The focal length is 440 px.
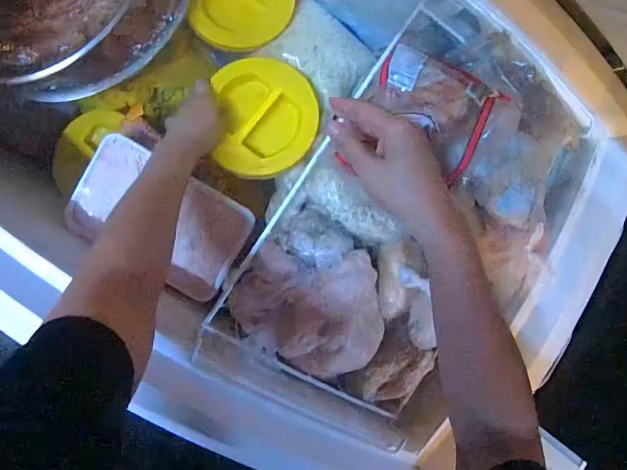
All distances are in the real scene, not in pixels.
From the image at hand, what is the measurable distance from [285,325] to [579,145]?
0.467 metres

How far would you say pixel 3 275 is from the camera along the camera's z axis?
0.348m

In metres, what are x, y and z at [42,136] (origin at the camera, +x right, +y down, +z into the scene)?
(-0.425, -0.154, 0.581)

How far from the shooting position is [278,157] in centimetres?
56.1

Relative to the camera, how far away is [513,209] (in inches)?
18.99

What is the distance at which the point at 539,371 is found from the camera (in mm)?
496

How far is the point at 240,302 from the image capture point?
47.9 centimetres

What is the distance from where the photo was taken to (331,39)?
606mm

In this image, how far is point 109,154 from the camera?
19.80 inches

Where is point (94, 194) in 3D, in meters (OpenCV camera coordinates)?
(-0.273, -0.049, 0.494)

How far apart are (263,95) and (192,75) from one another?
181 mm

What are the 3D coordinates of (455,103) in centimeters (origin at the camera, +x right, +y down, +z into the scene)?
(16.0, -14.2, 45.1)

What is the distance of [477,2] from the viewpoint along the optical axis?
43.0cm

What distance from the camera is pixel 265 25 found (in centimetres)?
59.8
